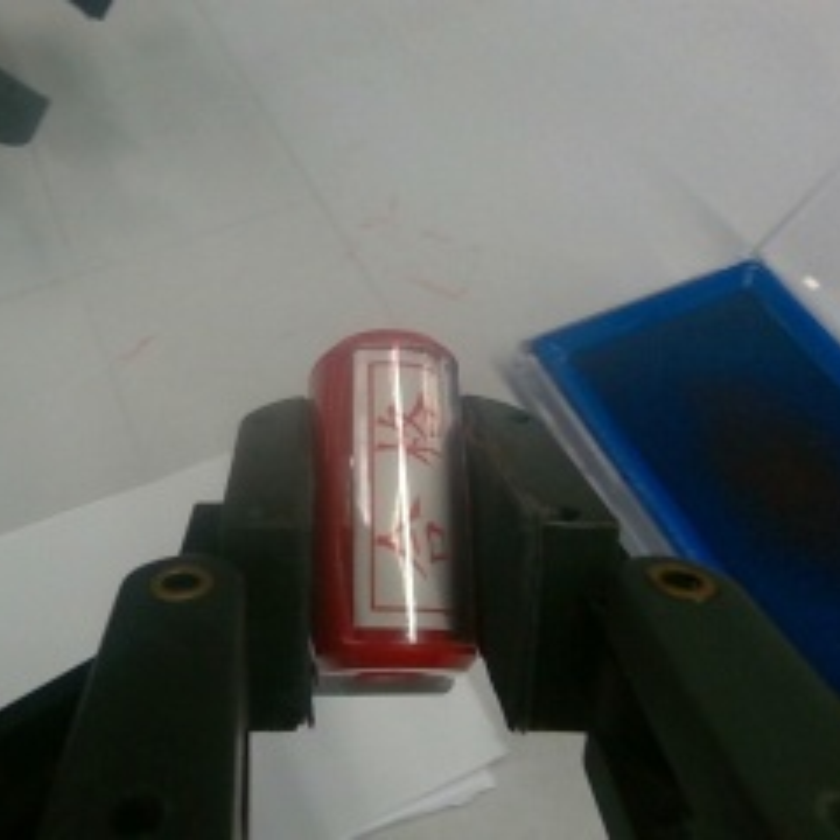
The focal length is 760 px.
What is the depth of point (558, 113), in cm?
30.5
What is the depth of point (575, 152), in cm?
29.2
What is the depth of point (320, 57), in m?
0.328
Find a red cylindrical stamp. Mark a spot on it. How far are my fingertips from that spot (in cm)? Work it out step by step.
Where the fingertips would meet: pixel (377, 463), depth ≈ 11.2 cm
Red cylindrical stamp: pixel (393, 621), depth ≈ 8.5 cm
Ahead = object depth - fingertip depth = 8.5 - 11.2 = -2.7 cm
Right of the fingertips ≈ 0.0 cm
Down from the fingertips ≈ 1.6 cm
Distance = √(ahead² + right² + down²) = √((-2.7)² + 0.0² + 1.6²) = 3.1 cm
